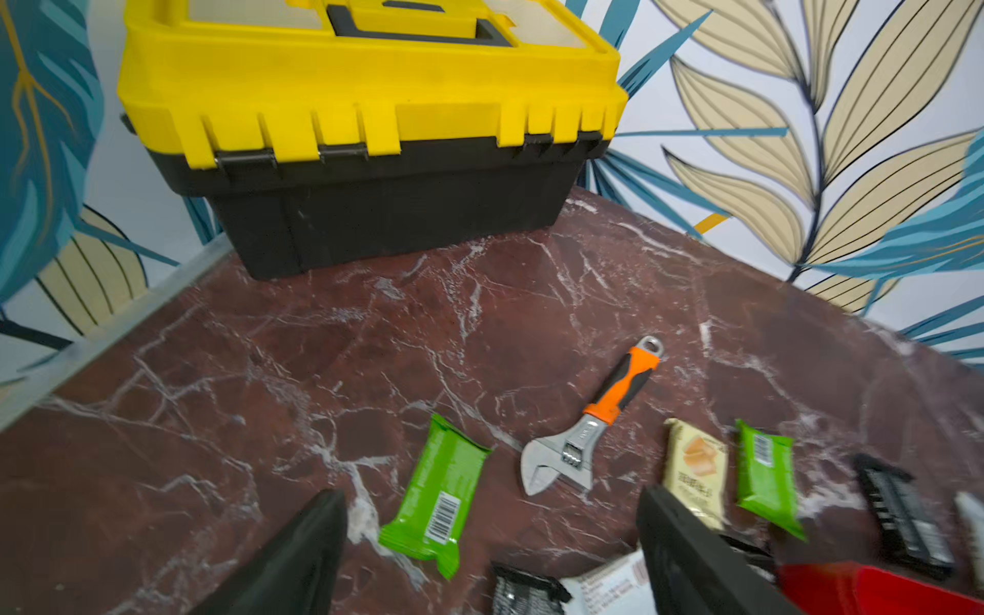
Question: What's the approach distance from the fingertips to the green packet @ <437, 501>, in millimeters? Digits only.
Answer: 90

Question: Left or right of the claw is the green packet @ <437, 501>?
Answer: left

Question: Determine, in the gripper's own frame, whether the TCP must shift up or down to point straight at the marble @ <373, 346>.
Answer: down

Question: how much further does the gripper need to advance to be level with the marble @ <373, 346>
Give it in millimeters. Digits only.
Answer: 189

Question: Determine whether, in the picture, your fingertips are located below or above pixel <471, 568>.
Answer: Above.

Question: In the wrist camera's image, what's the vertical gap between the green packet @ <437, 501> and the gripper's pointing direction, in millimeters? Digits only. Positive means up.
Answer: -128

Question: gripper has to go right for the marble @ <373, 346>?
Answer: Nope.

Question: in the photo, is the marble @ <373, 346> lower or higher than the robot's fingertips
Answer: Higher.

